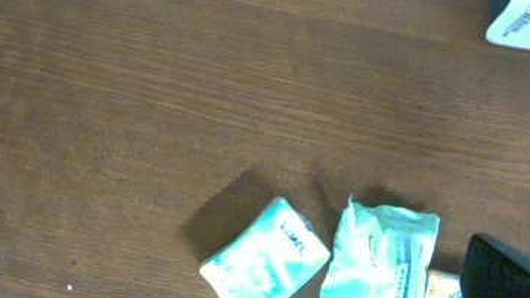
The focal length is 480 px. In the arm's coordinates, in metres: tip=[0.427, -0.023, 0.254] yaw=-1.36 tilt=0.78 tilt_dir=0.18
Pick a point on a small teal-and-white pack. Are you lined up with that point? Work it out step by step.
Small teal-and-white pack: at (263, 266)
Spot straight below the gripper: (218, 259)
Gap right in the image ≈ 0.029 m
Gap up in the image ≈ -0.003 m
Image right, in the arm's axes = (cos(yaw), sin(yaw)) = (cos(-1.36), sin(-1.36)) = (0.209, -0.978)
Image up, in the arm's axes = (-sin(yaw), cos(yaw)) = (0.978, 0.209)
Move = gap right × image right + gap up × image up = 0.029 × (0.209, -0.978) + (-0.003) × (0.978, 0.209) = (0.003, -0.029) m
New position = tip + move = (0.427, -0.023) + (0.003, -0.029) = (0.430, -0.052) m
Distance to move = √(0.003² + (-0.029)²) = 0.029 m
Lined up (within 0.02 m)? 0.029 ≥ 0.02, so no
